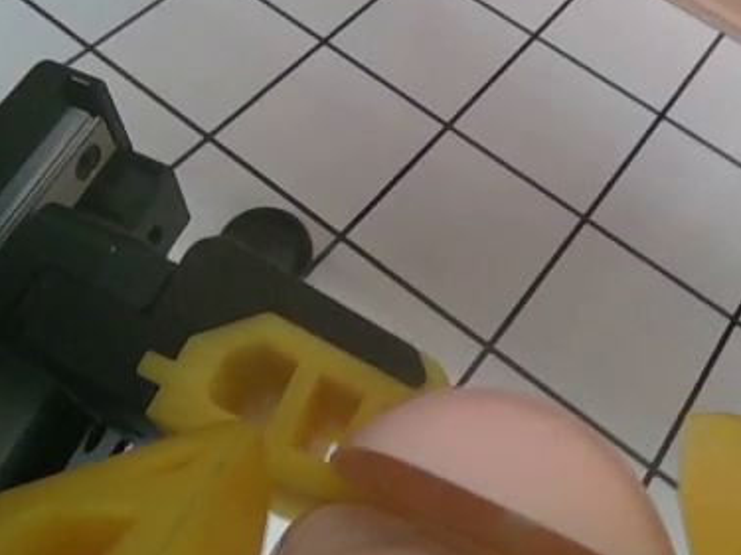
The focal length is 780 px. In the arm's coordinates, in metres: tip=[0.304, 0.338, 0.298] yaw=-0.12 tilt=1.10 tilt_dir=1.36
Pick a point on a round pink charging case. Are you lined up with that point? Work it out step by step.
Round pink charging case: at (489, 498)
Spot straight below the gripper: (472, 459)
Offset right in the image ≈ 0.001 m
Offset up in the image ≈ -0.004 m
Image right, in the arm's axes = (cos(yaw), sin(yaw)) = (cos(-0.12), sin(-0.12)) = (0.993, -0.120)
Image up, in the arm's axes = (-sin(yaw), cos(yaw)) = (0.120, 0.993)
Move = offset right × image right + offset up × image up = 0.001 × (0.993, -0.120) + (-0.004) × (0.120, 0.993) = (0.001, -0.004) m
New position = tip + move = (0.304, 0.338) + (0.001, -0.004) = (0.305, 0.334) m
Length of the move = √(0.001² + (-0.004)²) = 0.004 m
Lined up (within 0.02 m)? 0.004 < 0.02, so yes
